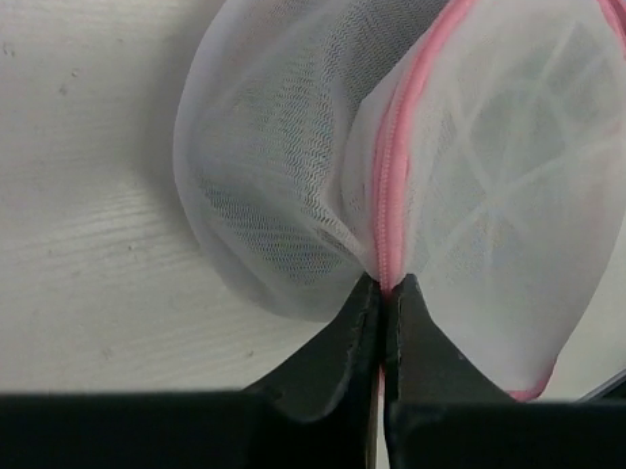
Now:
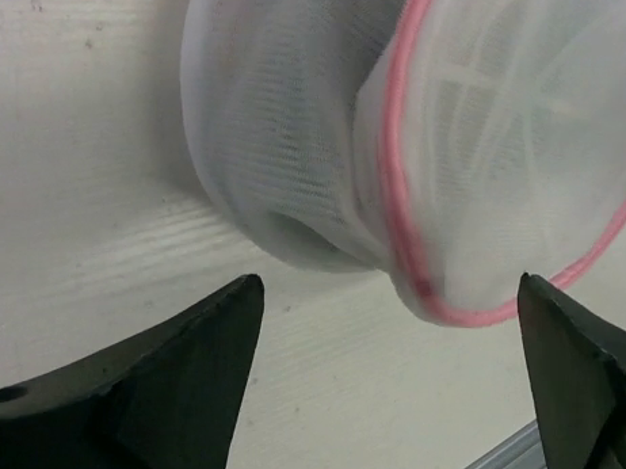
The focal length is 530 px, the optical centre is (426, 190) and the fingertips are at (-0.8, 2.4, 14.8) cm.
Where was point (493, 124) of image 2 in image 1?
[468, 215]
